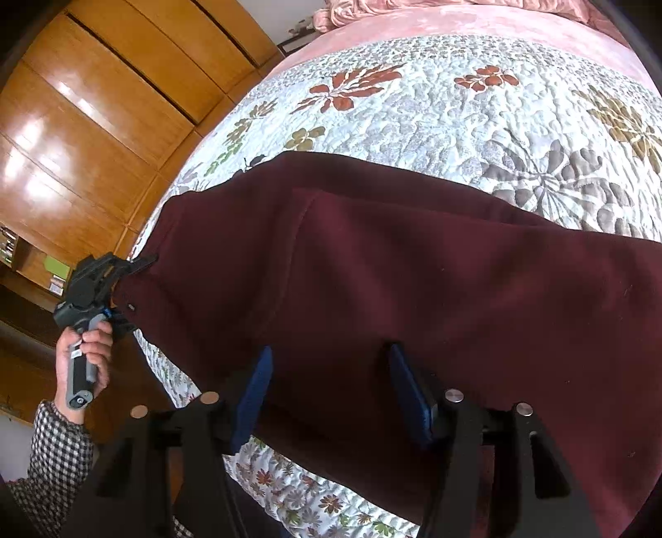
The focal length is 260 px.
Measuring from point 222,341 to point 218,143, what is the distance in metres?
0.455

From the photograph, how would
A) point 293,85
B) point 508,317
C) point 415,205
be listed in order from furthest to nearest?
point 293,85 > point 415,205 > point 508,317

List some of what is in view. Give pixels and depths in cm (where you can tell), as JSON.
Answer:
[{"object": "wooden wardrobe", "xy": [83, 124]}, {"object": "floral quilt", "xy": [455, 124], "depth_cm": 17.0}]

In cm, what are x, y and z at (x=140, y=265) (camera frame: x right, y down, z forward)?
(-23.7, -2.2, 25.2)

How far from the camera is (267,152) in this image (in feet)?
0.952

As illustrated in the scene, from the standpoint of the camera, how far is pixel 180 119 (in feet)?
3.875

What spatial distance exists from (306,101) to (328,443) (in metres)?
0.416

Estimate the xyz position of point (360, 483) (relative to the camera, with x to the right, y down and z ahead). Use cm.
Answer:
(1.6, 10.3, 9.9)

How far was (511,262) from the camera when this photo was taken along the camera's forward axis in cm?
10.2

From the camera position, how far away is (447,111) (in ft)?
0.590

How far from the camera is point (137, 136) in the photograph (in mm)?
1009

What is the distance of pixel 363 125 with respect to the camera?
22.2 cm

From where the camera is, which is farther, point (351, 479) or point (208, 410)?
point (351, 479)

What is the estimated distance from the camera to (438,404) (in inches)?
2.77

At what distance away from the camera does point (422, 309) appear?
11.7 centimetres

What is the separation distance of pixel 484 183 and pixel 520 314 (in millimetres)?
98

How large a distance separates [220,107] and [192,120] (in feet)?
0.797
